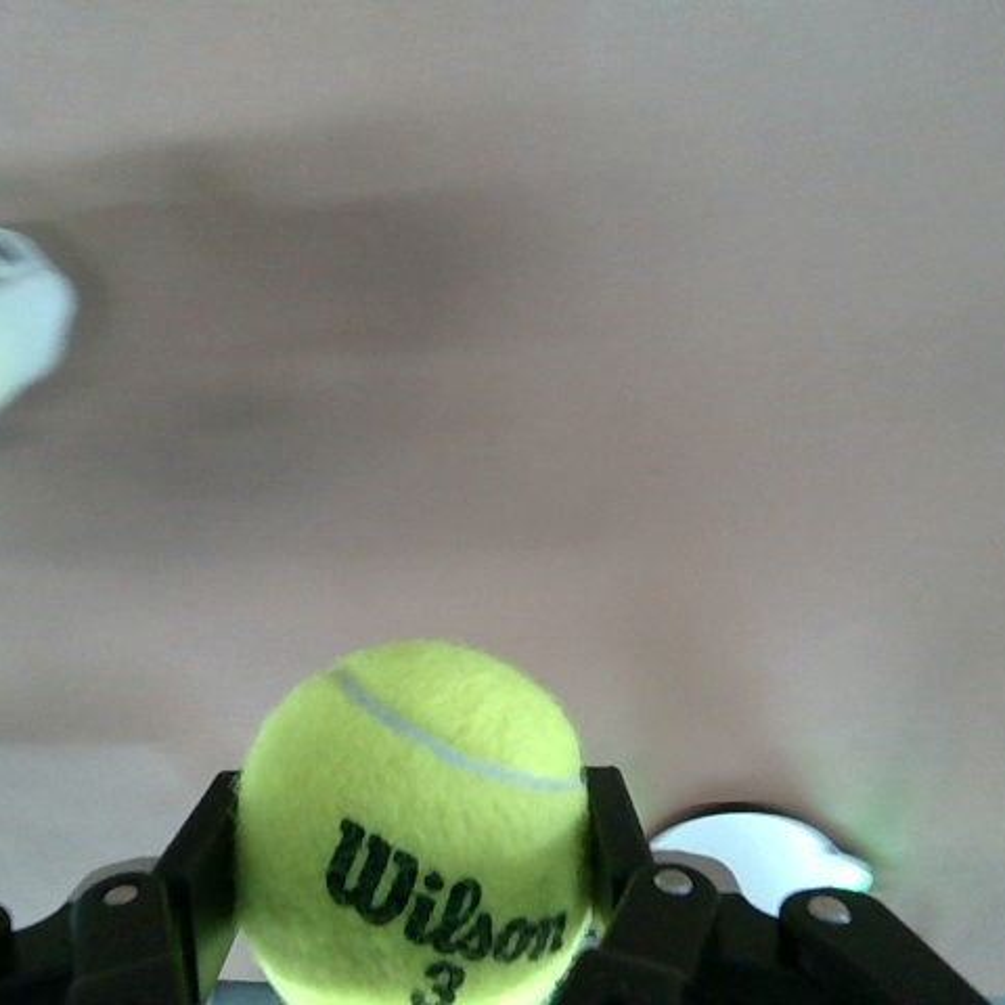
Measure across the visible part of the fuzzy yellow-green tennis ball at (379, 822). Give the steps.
True span ≈ 5.8 cm
Edge pixels: (239, 822), (587, 822)
Span in pixels = 587 − 239 = 348 px
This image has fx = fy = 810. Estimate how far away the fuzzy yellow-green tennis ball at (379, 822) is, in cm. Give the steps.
Depth = focal length × true span / span in pixels = 810 × 5.8 / 348 = 13.5 cm
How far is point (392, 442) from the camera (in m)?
0.472
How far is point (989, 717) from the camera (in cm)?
53.4
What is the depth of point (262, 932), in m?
0.127
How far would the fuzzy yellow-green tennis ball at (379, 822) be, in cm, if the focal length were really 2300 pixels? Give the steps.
Depth = focal length × true span / span in pixels = 2300 × 5.8 / 348 = 38.3 cm
